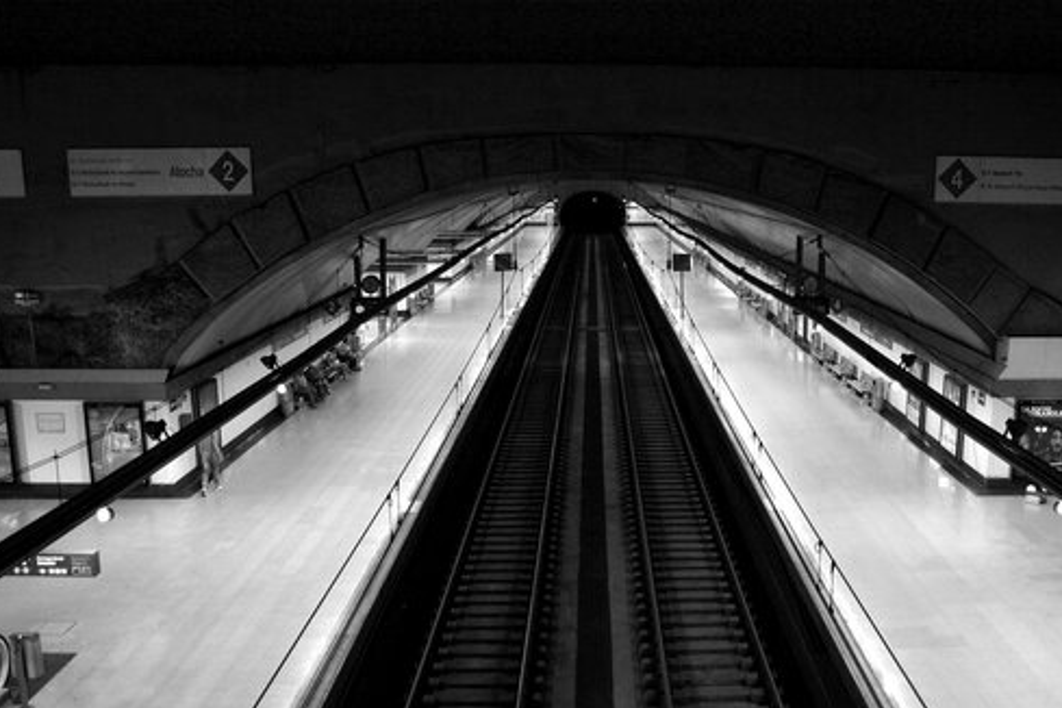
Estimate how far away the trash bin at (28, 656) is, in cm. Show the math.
Edges: (22, 632), (38, 679)
Actual span: about 40.0 cm
Span in pixels = sqrt((38 - 22)^2 + (679 - 632)^2) = 50 px
Focal length: about 1130 px
Distance from the camera = focal length * actual span / span in pixels = 1130 * 40.0 / 50 = 904.0 cm
